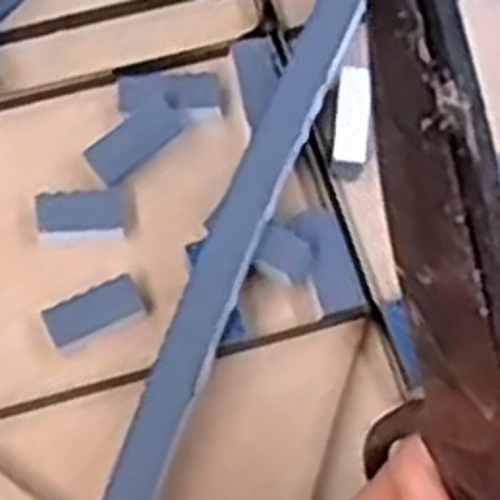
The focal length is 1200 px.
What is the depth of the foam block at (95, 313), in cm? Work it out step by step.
Edges: (48, 335), (143, 290)
Actual size ≈ 2.8 cm
Size in pixels = √((143 − 48)² + (335 − 290)²) = 105 px
Depth = focal length × actual size / size in pixels = 1200 × 2.8 / 105 = 32.0 cm
